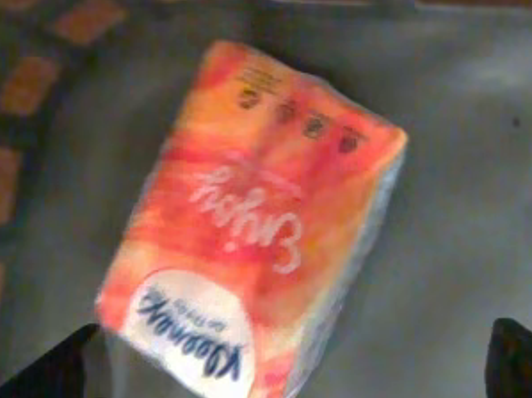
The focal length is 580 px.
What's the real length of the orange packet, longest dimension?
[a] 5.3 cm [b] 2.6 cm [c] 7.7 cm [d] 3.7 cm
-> c
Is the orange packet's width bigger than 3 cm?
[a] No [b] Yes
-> b
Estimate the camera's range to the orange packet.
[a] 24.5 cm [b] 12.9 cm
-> b
